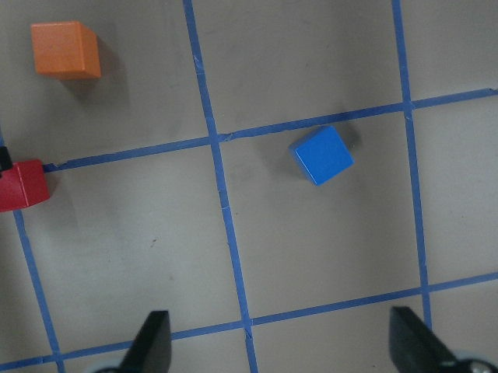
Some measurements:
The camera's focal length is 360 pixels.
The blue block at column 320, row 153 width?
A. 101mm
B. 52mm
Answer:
B
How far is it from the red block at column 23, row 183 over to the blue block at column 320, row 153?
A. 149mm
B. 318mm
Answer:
B
